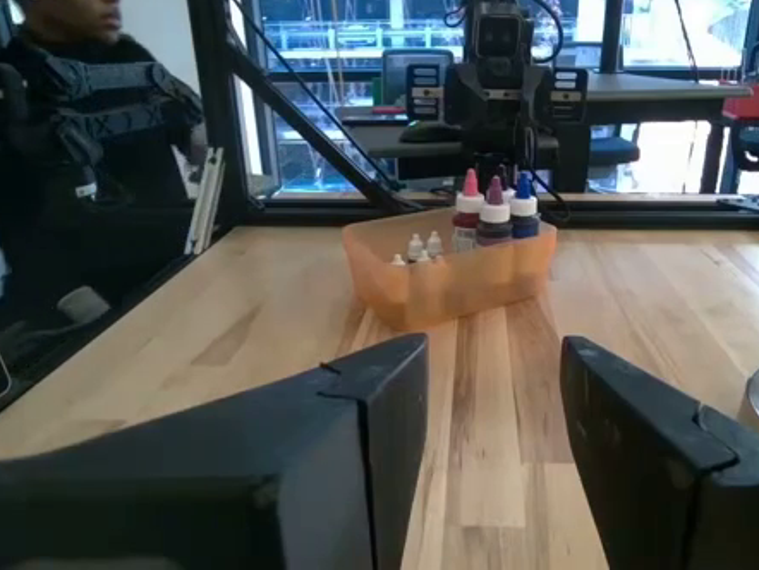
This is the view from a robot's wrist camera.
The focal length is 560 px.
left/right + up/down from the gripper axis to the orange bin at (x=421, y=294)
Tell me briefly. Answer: Move 36 mm to the left and 140 mm down.
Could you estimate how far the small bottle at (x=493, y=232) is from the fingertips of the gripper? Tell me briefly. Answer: About 417 mm.
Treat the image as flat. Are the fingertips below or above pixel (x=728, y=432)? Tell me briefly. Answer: In the image, the fingertips are above pixel (x=728, y=432).
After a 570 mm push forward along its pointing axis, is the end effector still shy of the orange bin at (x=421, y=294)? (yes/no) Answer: No.
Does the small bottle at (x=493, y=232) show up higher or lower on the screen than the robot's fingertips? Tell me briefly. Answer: In the camera image, the small bottle at (x=493, y=232) appears higher than the robot's fingertips.
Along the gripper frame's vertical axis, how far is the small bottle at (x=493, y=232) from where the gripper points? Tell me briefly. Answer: It's 103 mm down in the gripper's frame.
